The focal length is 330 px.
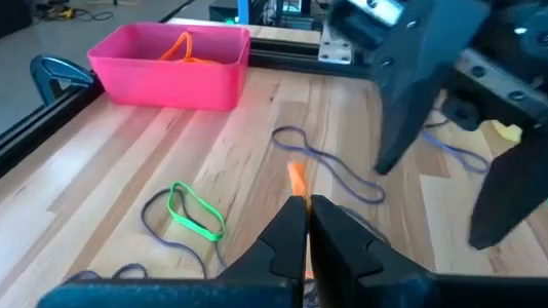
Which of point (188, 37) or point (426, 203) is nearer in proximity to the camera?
point (426, 203)

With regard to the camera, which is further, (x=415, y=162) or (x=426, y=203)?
(x=415, y=162)

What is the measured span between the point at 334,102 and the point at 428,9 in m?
0.316

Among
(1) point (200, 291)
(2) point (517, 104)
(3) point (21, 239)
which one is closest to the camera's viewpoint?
(1) point (200, 291)

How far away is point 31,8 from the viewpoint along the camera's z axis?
3.252 m

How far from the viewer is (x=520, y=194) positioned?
11.3 cm

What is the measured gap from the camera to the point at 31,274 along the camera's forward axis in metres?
0.248

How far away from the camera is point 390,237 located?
0.281 meters

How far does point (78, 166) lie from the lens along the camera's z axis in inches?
13.38

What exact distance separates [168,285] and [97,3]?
4.224 m

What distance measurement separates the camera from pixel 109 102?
0.437 metres

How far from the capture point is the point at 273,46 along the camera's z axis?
0.551 m

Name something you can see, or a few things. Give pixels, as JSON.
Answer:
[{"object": "orange rubber band", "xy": [298, 181]}]

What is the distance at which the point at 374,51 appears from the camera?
0.181 m

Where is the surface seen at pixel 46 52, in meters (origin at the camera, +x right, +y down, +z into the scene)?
(-1.768, -0.787, 2.586)

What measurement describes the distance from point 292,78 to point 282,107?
0.272 ft

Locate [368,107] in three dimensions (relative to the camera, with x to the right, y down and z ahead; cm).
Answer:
(12.6, -6.2, 44.2)

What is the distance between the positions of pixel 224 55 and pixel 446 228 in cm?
37.2
